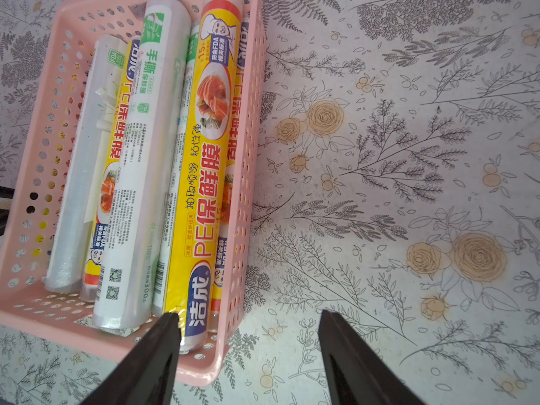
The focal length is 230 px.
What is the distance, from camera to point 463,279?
0.714ft

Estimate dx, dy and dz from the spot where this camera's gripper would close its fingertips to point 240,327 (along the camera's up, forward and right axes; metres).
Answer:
(-0.072, 0.141, -0.023)

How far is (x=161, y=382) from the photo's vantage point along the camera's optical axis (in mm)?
77

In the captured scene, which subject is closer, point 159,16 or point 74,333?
point 74,333

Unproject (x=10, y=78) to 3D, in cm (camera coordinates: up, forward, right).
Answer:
(20.6, 35.7, -46.2)

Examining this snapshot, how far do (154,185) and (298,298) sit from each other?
0.572ft

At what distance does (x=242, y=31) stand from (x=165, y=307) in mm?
269

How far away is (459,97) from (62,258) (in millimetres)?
451

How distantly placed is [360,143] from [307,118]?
63 millimetres

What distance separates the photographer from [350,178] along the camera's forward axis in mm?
244

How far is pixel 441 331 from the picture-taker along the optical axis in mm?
214

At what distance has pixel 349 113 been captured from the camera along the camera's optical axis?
254 millimetres

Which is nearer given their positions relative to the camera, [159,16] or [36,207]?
[159,16]

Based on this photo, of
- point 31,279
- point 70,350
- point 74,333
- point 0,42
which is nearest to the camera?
point 74,333

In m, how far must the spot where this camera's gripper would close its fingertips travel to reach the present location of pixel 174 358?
0.032

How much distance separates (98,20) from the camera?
25.9 cm

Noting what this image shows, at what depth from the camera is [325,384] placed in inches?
8.61

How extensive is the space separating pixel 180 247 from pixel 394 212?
0.203m

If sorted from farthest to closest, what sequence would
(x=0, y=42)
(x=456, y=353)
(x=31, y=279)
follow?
(x=0, y=42) > (x=31, y=279) > (x=456, y=353)

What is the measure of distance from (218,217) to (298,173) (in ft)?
0.326

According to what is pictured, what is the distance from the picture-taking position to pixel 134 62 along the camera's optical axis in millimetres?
266

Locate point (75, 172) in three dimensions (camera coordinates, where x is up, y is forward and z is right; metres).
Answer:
(0.034, 0.251, -0.235)

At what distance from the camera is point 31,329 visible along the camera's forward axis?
0.188m

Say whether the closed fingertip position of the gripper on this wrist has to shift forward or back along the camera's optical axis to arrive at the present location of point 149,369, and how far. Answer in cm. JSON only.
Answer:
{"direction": "back", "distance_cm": 2.9}

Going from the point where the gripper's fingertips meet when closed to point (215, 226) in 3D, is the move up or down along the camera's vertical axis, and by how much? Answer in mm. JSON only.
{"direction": "up", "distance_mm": 29}

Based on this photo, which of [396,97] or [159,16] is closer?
[159,16]

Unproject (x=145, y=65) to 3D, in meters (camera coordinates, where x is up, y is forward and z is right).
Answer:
(0.124, 0.209, -0.121)
